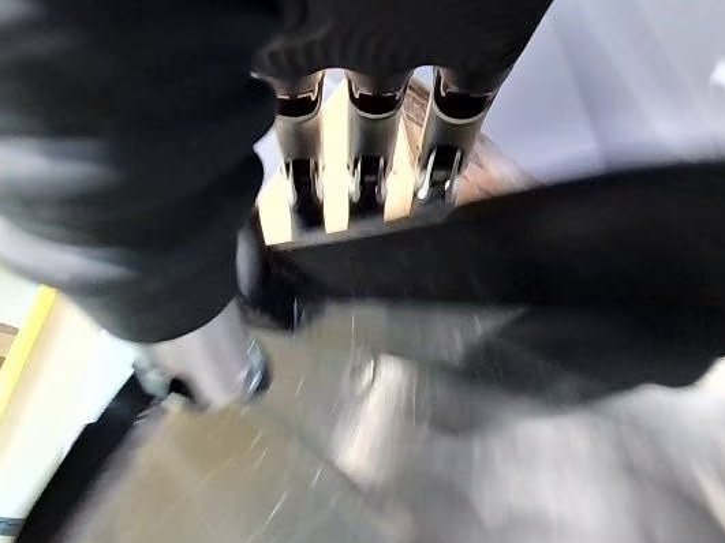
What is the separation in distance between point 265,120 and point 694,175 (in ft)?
0.318

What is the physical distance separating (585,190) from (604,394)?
0.051 metres

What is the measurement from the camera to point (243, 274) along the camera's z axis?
0.393 feet

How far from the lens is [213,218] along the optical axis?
67 millimetres

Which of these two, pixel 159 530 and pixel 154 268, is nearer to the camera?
pixel 154 268

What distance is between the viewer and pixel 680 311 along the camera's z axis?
11.0 cm

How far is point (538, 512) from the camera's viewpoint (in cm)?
9.0

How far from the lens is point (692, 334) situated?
0.108 metres

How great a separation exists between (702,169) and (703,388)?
0.166ft

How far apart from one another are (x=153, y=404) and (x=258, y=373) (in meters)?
0.044

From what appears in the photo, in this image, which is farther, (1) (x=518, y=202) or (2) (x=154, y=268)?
(1) (x=518, y=202)

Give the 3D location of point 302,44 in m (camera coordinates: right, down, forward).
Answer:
(-0.010, -0.038, 0.072)

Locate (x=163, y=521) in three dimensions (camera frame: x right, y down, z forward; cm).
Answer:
(-4.4, 5.6, 9.5)

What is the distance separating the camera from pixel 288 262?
5.12 inches

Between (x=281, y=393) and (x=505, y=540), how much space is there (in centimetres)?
6.2

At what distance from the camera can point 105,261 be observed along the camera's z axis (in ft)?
0.205

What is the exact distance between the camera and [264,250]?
5.01 inches

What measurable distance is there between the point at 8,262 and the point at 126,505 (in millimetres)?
67

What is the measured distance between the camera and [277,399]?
0.377ft

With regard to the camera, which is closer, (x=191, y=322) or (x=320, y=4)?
(x=320, y=4)

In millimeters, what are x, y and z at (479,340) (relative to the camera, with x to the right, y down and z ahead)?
(34, 20, 124)
